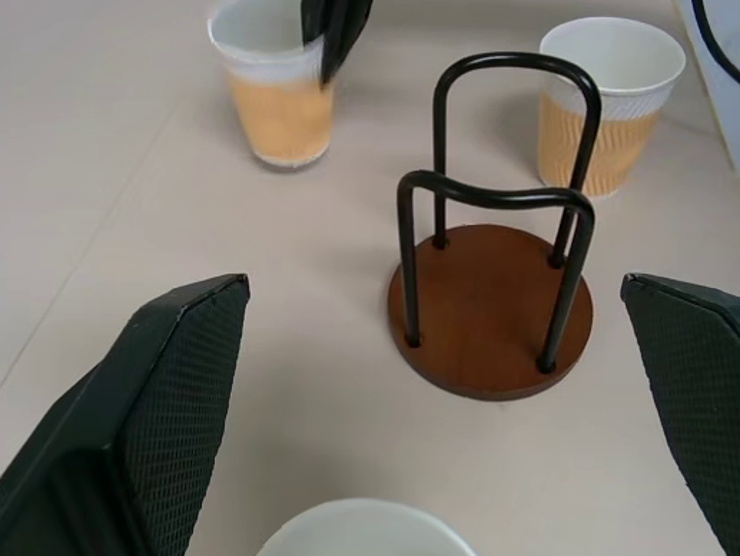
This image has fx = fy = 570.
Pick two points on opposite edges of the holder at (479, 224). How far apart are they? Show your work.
Real span ≈ 6.9 cm
Edge pixels: (398, 221), (591, 229)
Span in pixels = √((591 − 398)² + (229 − 221)²) = 193 px
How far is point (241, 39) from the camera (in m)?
0.344
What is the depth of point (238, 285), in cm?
10.0
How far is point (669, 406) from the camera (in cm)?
8.7
